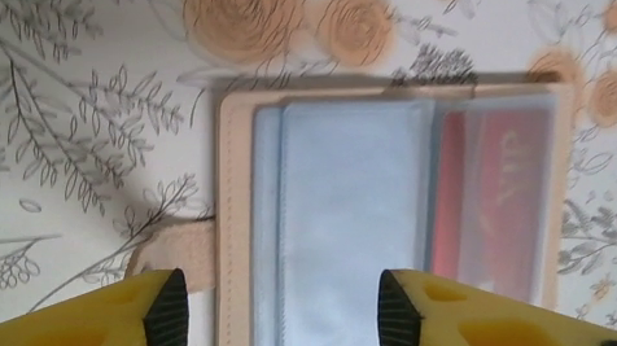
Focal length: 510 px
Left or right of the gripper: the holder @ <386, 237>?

Right.

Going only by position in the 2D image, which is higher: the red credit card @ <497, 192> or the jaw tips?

The red credit card @ <497, 192>.

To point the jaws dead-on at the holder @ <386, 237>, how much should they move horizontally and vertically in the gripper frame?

Right 38 mm, then down 48 mm.

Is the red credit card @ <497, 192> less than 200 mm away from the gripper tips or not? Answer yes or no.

Yes.

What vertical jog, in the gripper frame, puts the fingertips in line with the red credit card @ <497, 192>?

Down 43 mm.

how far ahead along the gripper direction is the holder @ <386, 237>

73 mm.

